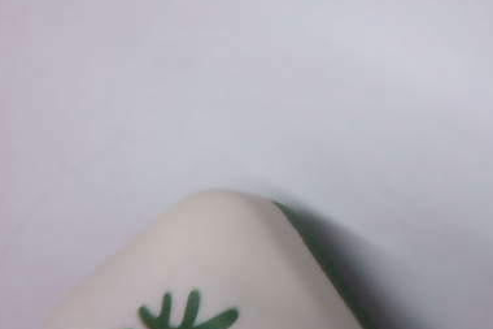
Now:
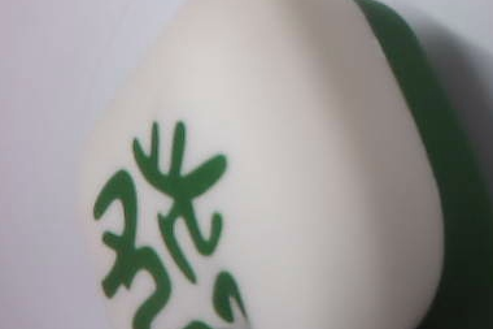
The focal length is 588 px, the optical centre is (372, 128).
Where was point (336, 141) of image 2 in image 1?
[263, 313]
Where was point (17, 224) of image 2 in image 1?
out of view
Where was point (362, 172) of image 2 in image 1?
out of view
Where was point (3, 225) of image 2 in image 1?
out of view
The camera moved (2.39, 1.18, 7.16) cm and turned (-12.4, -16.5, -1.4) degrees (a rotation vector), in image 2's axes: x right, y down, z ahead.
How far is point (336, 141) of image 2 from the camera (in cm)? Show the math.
Same point in image 1: (263, 313)
Lens distortion: small
Corrected for the turn = (263, 313) rotated by (12.4, 16.5, 1.4) degrees = (433, 177)
Parallax in x = 433 − 336 = 97 px
Pixels from centre = 433 − 372 = 61 px
Depth = (focal length × move right − pixels from centre × move ahead) / parallax = (588 × 2.39 − 61 × 7.16) / 97 = (1405.32 − 436.76) / 97 = 968.56 / 97 = 10.0 cm
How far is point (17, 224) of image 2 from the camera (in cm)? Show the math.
Same point in image 1: out of view, so can't triangulate
Estimated depth ≈ 25.4 cm
